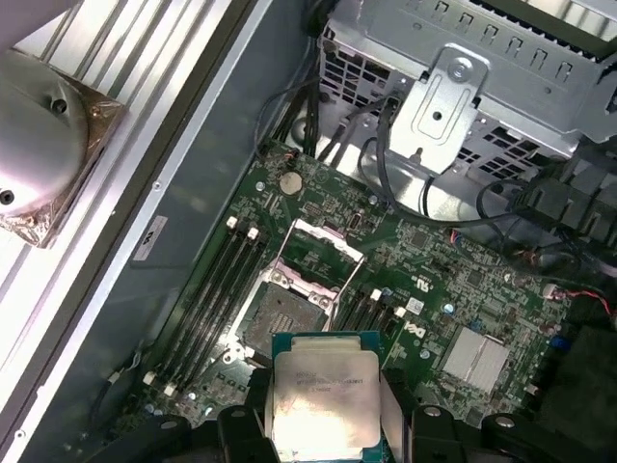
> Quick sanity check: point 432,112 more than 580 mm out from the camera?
No.
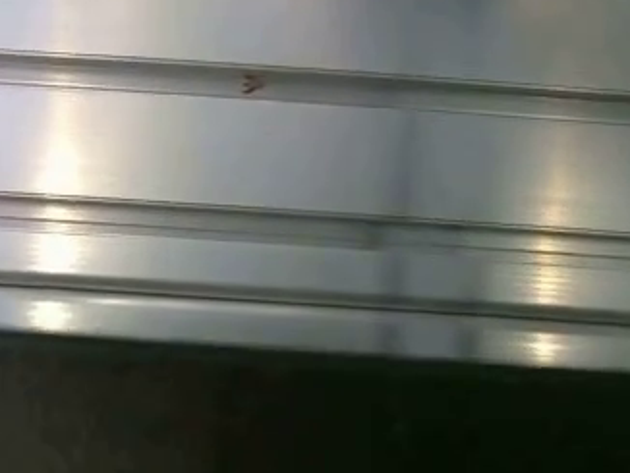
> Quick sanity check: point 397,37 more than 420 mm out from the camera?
No.
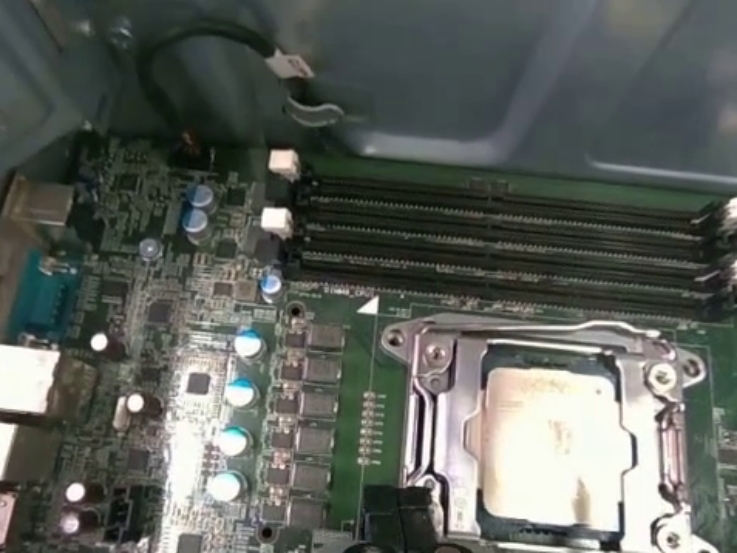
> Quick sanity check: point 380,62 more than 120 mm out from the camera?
Yes.
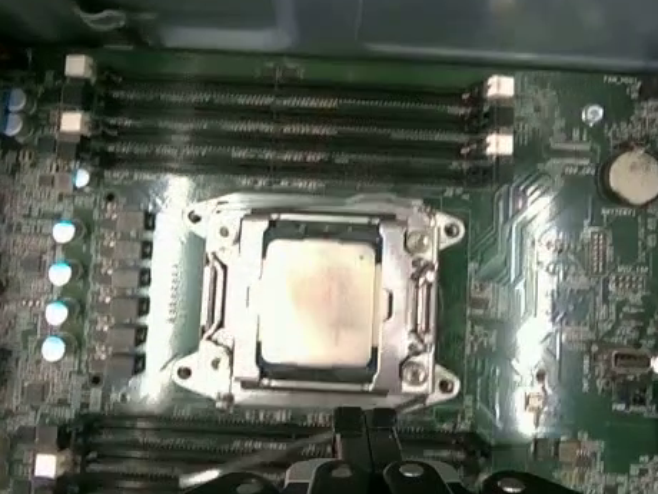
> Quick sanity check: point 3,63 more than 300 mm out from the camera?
No.
